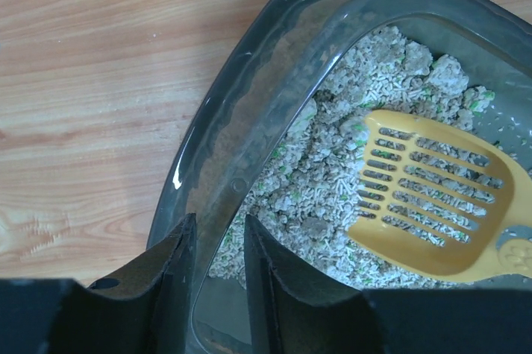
The distance from the fingertips to the scoop is 0.20 metres.
